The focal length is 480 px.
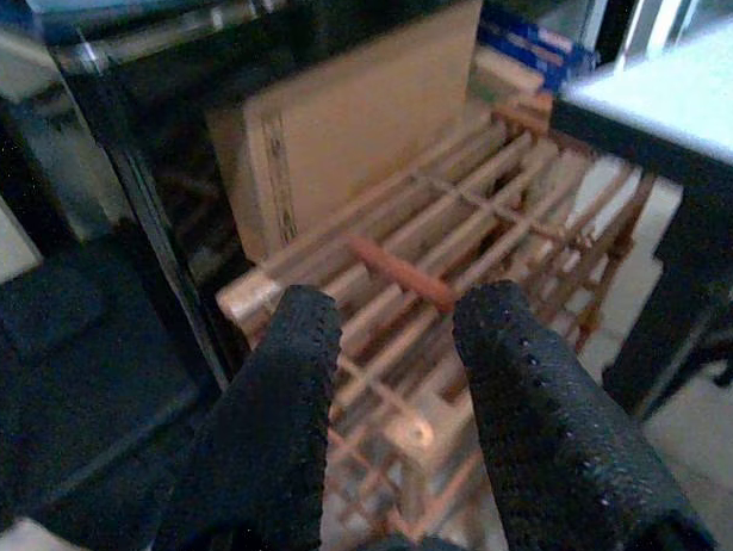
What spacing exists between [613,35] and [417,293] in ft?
3.93

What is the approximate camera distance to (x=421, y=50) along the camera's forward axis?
2.030ft

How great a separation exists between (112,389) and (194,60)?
493 millimetres

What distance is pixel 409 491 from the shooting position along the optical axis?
440 mm

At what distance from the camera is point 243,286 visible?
1.540 ft

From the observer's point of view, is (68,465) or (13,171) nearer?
(68,465)

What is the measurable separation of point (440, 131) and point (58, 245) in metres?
0.80

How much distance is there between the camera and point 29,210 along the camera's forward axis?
916mm

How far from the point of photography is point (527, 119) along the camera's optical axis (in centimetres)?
64.5

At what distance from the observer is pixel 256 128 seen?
45.2cm

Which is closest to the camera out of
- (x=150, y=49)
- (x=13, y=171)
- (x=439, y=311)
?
(x=150, y=49)

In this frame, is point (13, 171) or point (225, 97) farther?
point (13, 171)

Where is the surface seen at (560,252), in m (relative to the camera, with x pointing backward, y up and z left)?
(-0.491, 0.024, -0.197)

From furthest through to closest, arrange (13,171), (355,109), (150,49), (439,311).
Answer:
1. (13,171)
2. (355,109)
3. (439,311)
4. (150,49)

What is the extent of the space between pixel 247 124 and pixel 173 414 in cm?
39.7

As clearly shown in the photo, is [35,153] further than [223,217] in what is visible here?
Yes

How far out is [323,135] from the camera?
53.2cm

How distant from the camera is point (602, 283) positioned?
0.78 m

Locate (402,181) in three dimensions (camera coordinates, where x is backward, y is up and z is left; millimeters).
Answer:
(-588, 114, -43)

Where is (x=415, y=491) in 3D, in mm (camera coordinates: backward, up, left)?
(-438, -194, -44)

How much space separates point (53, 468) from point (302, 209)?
0.44 m

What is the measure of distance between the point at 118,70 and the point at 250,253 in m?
0.23

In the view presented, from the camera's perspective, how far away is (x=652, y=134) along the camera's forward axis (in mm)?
173
